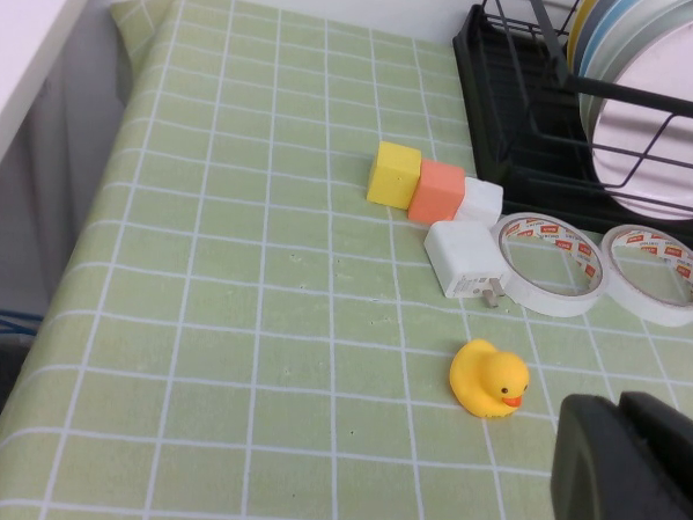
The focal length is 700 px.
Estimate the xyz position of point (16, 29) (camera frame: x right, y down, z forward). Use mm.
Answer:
(-249, -174, 532)

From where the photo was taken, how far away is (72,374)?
389 mm

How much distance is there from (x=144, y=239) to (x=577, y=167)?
14.61 inches

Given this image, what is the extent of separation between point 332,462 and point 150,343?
0.420ft

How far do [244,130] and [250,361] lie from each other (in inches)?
9.10

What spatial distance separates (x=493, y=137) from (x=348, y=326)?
9.77 inches

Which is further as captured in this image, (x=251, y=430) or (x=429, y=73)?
(x=429, y=73)

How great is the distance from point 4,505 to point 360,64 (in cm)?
50.8

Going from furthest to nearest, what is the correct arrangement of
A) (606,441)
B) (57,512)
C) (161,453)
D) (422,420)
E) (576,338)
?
(576,338) > (422,420) > (161,453) > (57,512) > (606,441)

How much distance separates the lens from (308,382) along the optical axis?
1.380 feet

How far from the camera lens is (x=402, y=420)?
0.418 m

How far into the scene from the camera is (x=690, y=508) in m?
0.077

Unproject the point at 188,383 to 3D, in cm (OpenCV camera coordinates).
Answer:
(-9.1, 7.1, 40.1)

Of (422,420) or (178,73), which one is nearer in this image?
(422,420)

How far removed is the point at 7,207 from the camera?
914 mm

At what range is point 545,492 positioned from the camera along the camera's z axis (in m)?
0.408

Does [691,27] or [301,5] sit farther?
[301,5]

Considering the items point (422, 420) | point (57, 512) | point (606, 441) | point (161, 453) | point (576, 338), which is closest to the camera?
point (606, 441)

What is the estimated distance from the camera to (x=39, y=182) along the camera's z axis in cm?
85.3

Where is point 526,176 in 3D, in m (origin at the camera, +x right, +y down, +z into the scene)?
(0.145, -0.067, 0.565)

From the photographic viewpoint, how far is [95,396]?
38.3 centimetres

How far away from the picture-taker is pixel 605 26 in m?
0.604

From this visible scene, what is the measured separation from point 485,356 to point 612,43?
1.031ft
